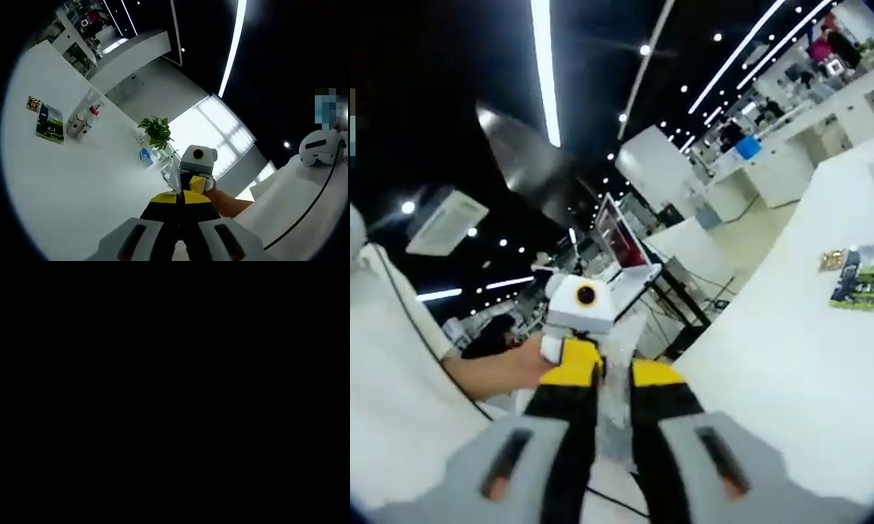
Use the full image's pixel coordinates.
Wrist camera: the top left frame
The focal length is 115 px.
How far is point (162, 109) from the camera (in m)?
2.74
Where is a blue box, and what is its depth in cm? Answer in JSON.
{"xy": [146, 156], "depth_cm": 83.1}
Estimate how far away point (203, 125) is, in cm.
262.4
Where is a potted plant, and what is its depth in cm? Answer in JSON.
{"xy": [156, 130], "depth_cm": 111.3}
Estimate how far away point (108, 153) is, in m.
0.47
